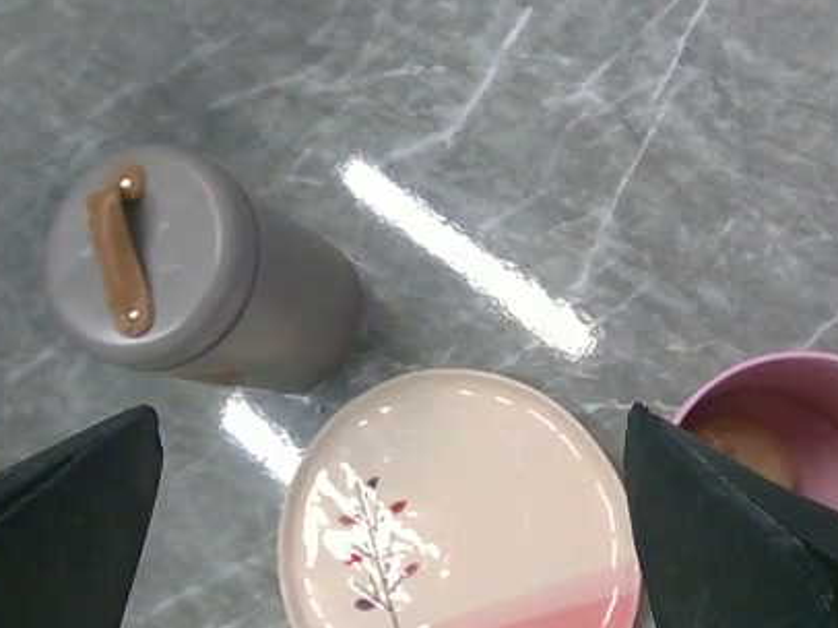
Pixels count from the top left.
Prompt: Would the gripper still be short of the smooth grey canister after advancing 0.078 m in the direction it points? Answer yes or no.
Response: yes

Prompt: Tell me the distance from the viewpoint to the brown strap at (118,259).
Response: 0.36 m

Prompt: What direction, left or right, puts the gripper in line with the pink shallow dish at (463,567)?
Response: right

Prompt: Left or right of the claw is the brown strap at (118,259)?
Response: left

Prompt: How far to go forward till I'm level with the pink shallow dish at (463,567)?
Response: 0.11 m

Prompt: how far sideways is the smooth grey canister from the tool tip
Response: left: 0.10 m

